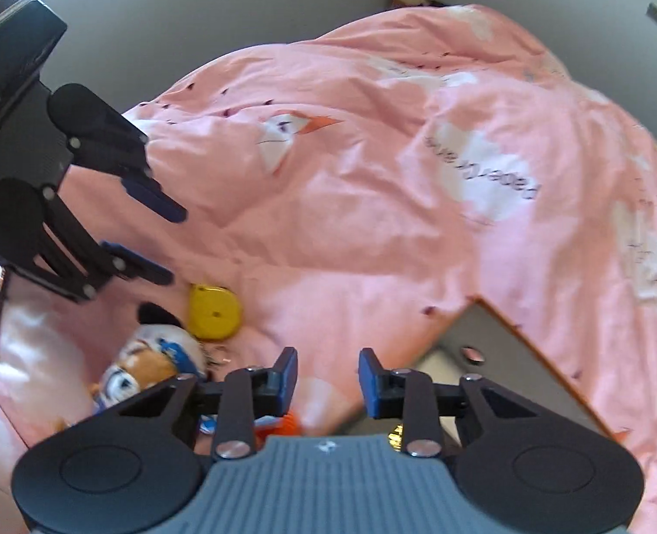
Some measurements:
Q1. Okay, how far behind the spot at <246, 437> does the spot at <320, 225> sit? Roughly is fine. Tell me briefly.
A1. 29 centimetres.

Q2. Okay, how far behind the spot at <187, 410> does the spot at <455, 138> sit? Roughly is fine. Tell me briefly.
A2. 33 centimetres.

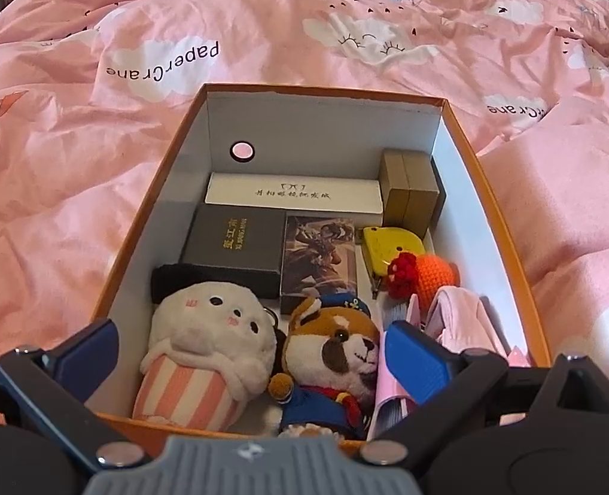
Q3. Okay, how far behind the spot at <468, 242> does the spot at <305, 148> sit? Roughly is fine. Tell me briefly.
A3. 10 centimetres.

Q4. Okay, how far behind the spot at <563, 342> does the spot at <150, 45> sit? Roughly is fine. Tell me briefly.
A4. 34 centimetres.

